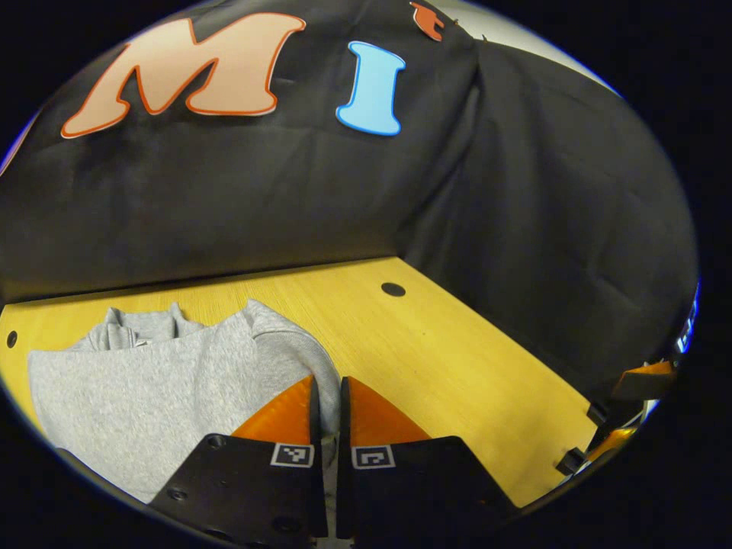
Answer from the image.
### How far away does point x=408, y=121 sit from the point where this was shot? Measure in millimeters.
416 millimeters.

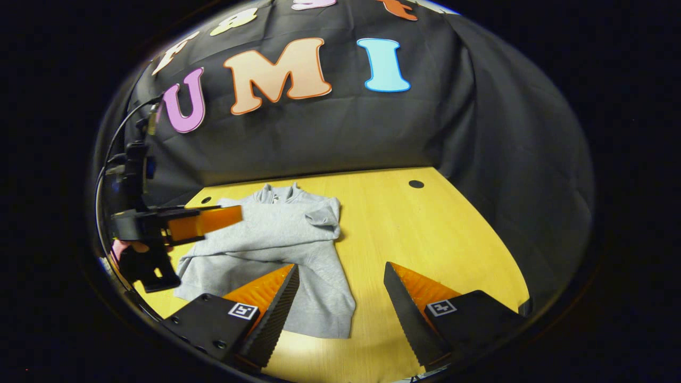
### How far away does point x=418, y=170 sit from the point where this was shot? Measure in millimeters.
638 millimeters.

